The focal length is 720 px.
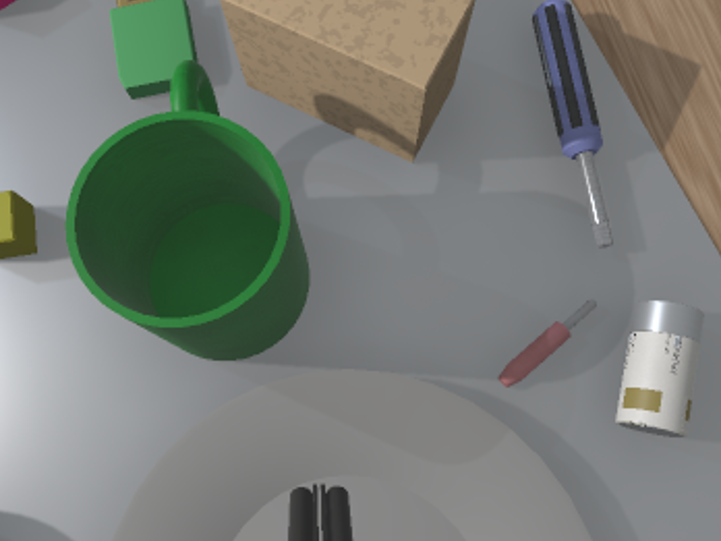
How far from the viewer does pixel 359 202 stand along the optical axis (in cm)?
32.5

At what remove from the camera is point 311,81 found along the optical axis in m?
0.30

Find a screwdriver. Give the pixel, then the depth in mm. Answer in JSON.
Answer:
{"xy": [572, 102], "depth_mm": 317}

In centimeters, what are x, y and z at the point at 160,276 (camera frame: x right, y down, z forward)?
(-8.9, 0.3, 31.3)

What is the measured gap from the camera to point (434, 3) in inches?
10.67

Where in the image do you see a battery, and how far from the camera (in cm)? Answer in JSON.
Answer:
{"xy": [659, 367], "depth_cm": 28.2}

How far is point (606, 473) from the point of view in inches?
11.69

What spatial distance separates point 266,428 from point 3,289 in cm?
13.7

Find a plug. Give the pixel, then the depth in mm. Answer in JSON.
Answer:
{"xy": [543, 347], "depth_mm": 301}

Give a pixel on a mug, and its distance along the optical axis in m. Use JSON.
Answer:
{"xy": [191, 229], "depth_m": 0.318}

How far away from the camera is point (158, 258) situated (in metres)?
0.32

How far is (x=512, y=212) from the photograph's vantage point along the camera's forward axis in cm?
32.4

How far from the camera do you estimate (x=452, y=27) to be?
0.27 m

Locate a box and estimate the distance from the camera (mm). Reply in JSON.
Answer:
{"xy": [347, 34], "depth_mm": 268}

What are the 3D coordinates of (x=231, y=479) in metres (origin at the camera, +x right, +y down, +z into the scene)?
(-0.053, 0.085, 0.286)

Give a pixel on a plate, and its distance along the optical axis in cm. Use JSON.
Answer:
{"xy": [417, 517], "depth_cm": 28.9}

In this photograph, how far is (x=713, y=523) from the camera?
29.2 centimetres
